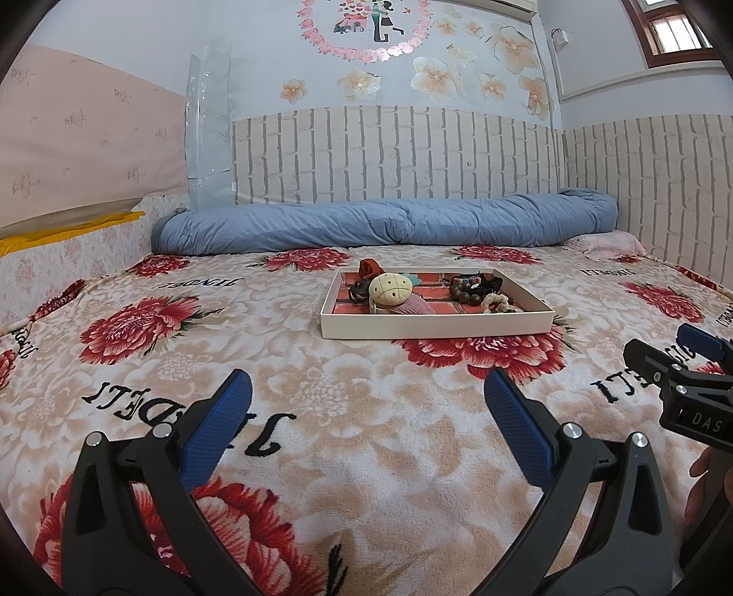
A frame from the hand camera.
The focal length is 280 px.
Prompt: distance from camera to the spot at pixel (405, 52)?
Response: I'd estimate 1.05 metres.

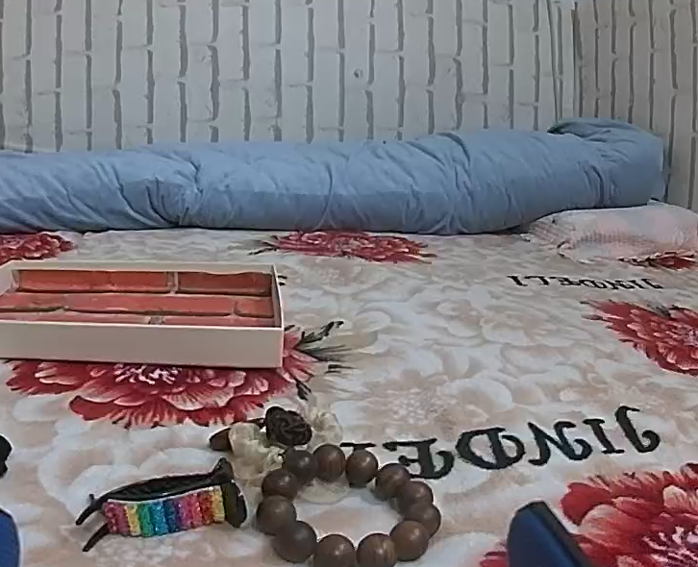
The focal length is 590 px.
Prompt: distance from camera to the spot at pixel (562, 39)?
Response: I'd estimate 1.56 metres.

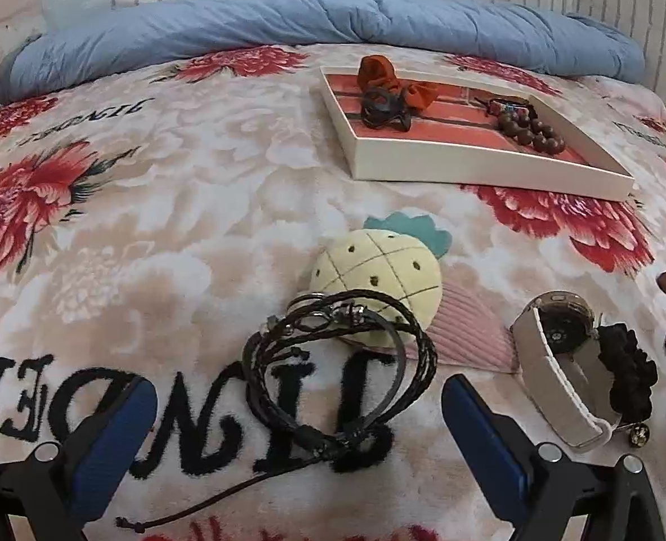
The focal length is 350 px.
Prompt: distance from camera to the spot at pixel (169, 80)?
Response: I'd estimate 0.50 metres.

